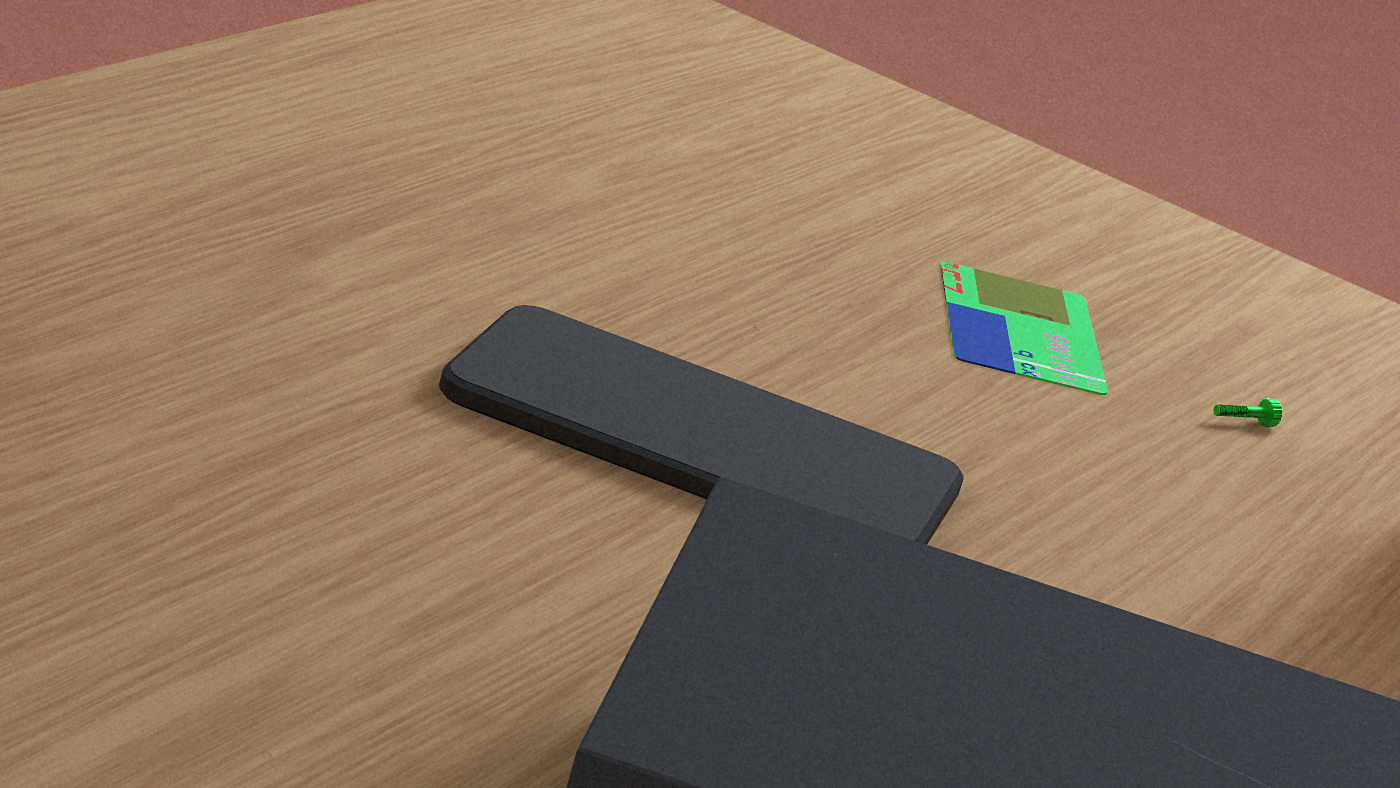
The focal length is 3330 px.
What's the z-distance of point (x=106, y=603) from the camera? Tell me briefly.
Seen from the camera, point (x=106, y=603) lies at a depth of 835 mm.
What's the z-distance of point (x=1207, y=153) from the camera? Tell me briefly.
Seen from the camera, point (x=1207, y=153) lies at a depth of 3552 mm.
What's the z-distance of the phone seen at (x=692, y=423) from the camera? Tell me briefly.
Seen from the camera, the phone seen at (x=692, y=423) lies at a depth of 1000 mm.
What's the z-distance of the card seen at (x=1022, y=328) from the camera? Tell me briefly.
Seen from the camera, the card seen at (x=1022, y=328) lies at a depth of 1158 mm.
